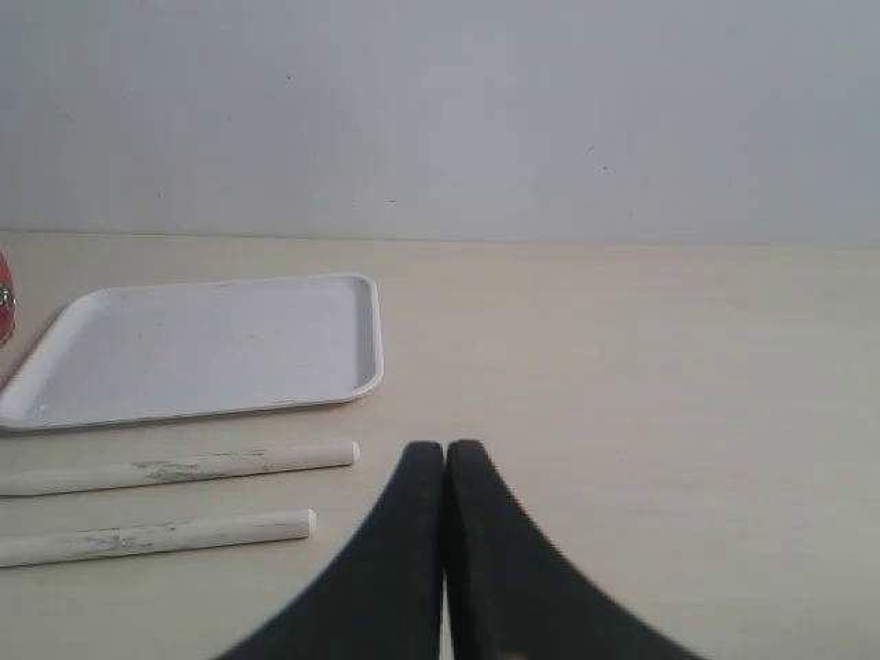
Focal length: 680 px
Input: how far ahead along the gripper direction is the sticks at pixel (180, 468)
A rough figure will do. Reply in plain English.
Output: The sticks at pixel (180, 468) are 25 cm ahead.
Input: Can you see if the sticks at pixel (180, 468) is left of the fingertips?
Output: Yes.
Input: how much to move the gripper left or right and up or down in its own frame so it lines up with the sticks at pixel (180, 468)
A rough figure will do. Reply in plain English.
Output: Shift 15 cm to the left and 16 cm down.
